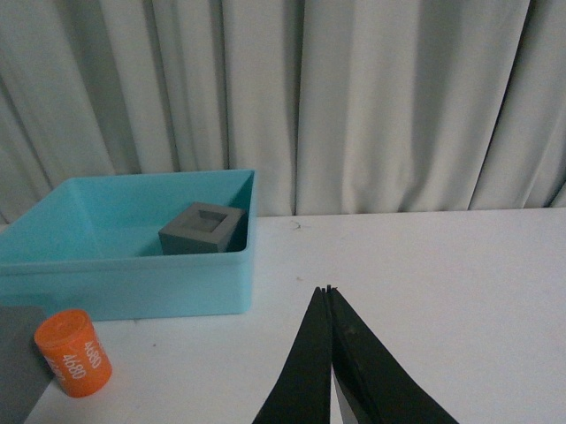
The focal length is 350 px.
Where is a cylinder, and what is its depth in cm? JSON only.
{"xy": [74, 352], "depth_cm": 32.0}
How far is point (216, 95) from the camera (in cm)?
52.2
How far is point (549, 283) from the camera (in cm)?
47.4
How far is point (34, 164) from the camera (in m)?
0.59
